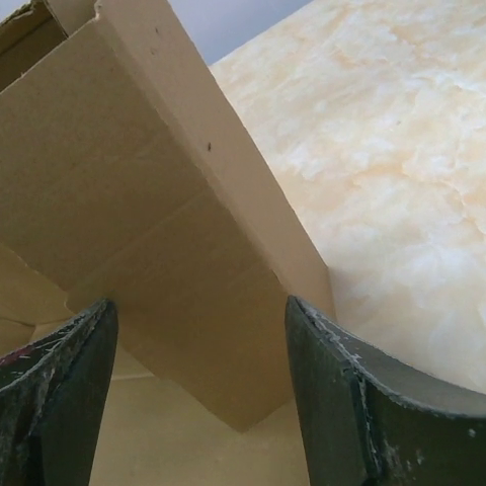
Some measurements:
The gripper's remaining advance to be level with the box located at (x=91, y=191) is 15 mm.
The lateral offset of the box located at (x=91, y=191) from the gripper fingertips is 32 mm left.
